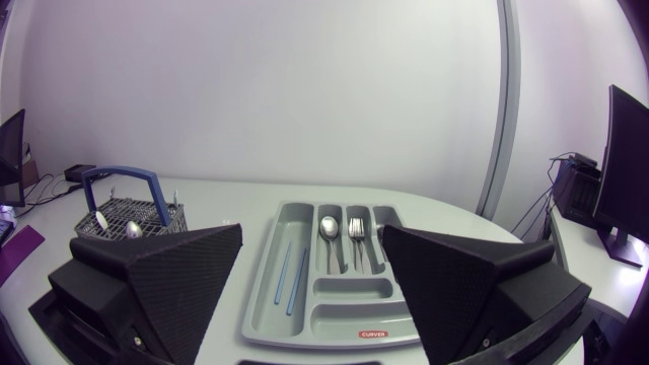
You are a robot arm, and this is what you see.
Query: Does the camera see the spot at (x=334, y=189) from a shorter distance than the spot at (x=215, y=338)?
Result: nope
Query: Where along the depth axis is the spot at (x=398, y=31), counting from the camera? Tell me briefly.
Result: It's 0.626 m away.
Query: If you stretched a string from the spot at (x=334, y=172) straight to the spot at (x=265, y=224), how long would it be? Tell me briefly.
Result: It's about 0.336 m.
Query: In this image, which is closer: the spot at (x=475, y=179) or the spot at (x=265, y=224)? Tell me briefly.
Result: The spot at (x=265, y=224).
Query: Report the point-to-point distance between the spot at (x=398, y=31) and the spot at (x=334, y=189). Tell me briefly.
Result: approx 0.581 m
Query: What depth would a depth sensor at the camera report for the spot at (x=334, y=172)? Tell me briefly.
Result: It's roughly 0.804 m from the lens.
